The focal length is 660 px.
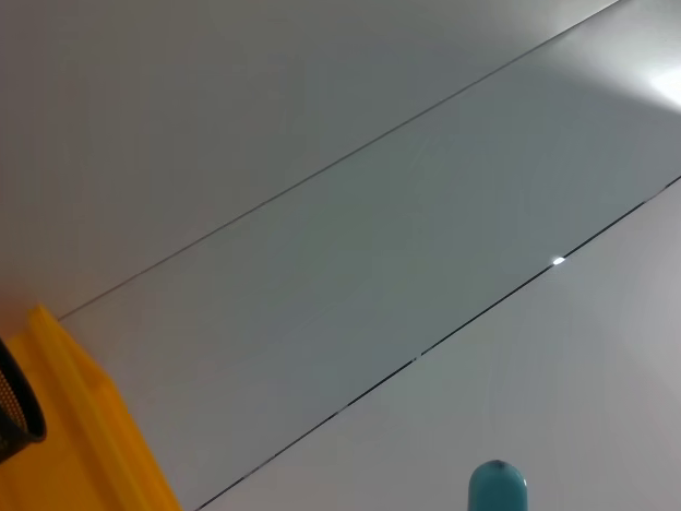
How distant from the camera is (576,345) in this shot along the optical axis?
0.883 m

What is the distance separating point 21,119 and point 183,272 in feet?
0.617

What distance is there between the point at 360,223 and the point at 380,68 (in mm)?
161

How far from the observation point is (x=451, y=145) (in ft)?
2.069

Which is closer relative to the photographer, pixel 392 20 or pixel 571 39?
pixel 392 20

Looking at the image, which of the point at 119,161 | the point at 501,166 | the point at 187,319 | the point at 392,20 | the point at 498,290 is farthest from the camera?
the point at 498,290

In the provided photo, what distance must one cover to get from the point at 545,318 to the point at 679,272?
7.96 inches

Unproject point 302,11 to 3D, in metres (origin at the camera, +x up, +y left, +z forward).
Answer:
(0.159, 0.025, 0.436)

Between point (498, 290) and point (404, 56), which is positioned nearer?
point (404, 56)

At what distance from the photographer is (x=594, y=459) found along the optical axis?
2.612ft

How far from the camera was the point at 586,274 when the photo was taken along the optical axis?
0.945 metres

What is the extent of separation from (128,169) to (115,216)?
0.038 metres

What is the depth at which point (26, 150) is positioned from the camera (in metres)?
0.385

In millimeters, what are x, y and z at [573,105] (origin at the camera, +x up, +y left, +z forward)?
(158, -244, 709)

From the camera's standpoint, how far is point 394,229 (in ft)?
2.186

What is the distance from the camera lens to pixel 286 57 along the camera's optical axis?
45.1 centimetres

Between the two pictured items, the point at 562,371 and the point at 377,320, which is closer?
the point at 377,320

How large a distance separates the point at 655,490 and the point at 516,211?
356 millimetres

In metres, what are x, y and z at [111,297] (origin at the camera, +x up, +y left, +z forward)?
(-0.032, 0.172, 0.500)

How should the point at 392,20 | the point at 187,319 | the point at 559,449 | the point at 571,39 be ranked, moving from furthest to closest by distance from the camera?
the point at 559,449 > the point at 571,39 > the point at 187,319 > the point at 392,20

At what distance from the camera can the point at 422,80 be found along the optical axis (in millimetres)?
549

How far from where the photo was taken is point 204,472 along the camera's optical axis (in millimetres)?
757

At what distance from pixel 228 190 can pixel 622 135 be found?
539mm
